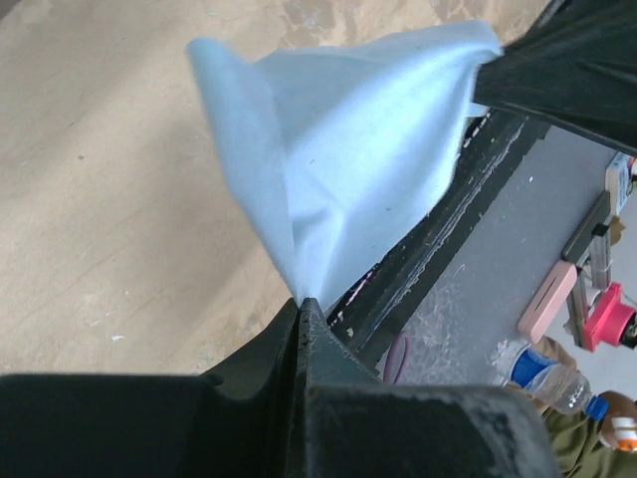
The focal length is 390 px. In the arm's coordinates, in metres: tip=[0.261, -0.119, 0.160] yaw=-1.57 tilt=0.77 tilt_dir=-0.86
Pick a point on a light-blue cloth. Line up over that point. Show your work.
Light-blue cloth: at (336, 139)
Where the gripper would land: (176, 216)
Error right in the image ≈ 0.017 m
Error up in the image ≈ 0.061 m
Image right, in the arm's axes = (cos(yaw), sin(yaw)) = (cos(-1.57), sin(-1.57)) = (0.001, -1.000)
Image up, in the arm's axes = (-sin(yaw), cos(yaw)) = (1.000, 0.001)
Move = error right * image right + error up * image up = 0.017 * (0.001, -1.000) + 0.061 * (1.000, 0.001) = (0.061, -0.017) m
New position = tip + move = (0.261, -0.119) + (0.061, -0.017) = (0.322, -0.136) m
Length of the move = sqrt(0.061^2 + (-0.017)^2) = 0.063 m
Already lined up (within 0.02 m)? 0.063 >= 0.02, so no
